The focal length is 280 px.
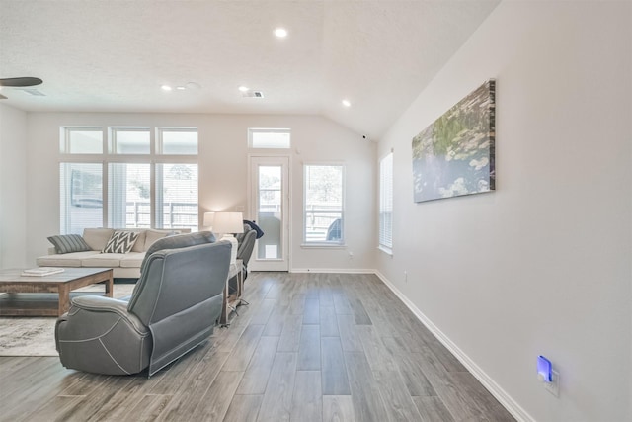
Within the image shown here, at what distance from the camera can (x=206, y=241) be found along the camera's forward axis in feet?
7.84

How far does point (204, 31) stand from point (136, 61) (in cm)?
130

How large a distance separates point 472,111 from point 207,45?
9.53 ft

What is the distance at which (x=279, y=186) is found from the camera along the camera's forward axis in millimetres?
5625

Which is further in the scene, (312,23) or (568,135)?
(312,23)

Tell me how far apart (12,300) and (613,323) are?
17.3ft

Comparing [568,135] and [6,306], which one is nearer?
[568,135]

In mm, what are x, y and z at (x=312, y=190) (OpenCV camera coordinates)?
(-68, -410, 5613)

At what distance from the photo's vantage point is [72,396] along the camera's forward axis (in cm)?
180

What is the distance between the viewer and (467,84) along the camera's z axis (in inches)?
88.4

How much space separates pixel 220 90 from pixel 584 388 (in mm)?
4965

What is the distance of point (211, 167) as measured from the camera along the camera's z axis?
557cm

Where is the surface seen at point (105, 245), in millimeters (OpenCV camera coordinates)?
(-3742, 613, 5043)

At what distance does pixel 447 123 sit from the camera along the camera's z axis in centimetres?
246

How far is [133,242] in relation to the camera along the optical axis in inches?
195

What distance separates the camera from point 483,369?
1.96m

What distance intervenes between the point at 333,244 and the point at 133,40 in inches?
167

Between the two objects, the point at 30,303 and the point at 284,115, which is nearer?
the point at 30,303

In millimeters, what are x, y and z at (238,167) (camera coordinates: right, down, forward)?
(-1523, -854, 5582)

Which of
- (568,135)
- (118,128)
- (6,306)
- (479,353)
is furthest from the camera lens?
(118,128)

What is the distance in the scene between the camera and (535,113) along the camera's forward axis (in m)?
1.51

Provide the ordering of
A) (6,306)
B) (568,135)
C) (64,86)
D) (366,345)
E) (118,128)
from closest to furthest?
1. (568,135)
2. (366,345)
3. (6,306)
4. (64,86)
5. (118,128)

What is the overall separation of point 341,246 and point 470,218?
352 centimetres
